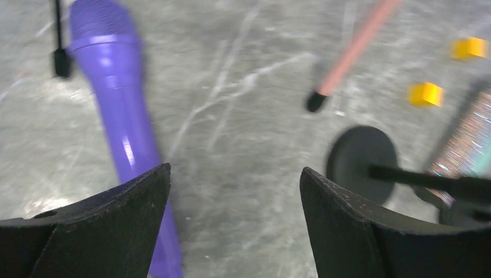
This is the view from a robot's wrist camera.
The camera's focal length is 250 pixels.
How far must the jaws travel forward to reach the level of the purple microphone? Tell me briefly.
Answer:
7.5 centimeters.
The purple microphone: left or right of the hand? Tell me briefly.
Answer:
left
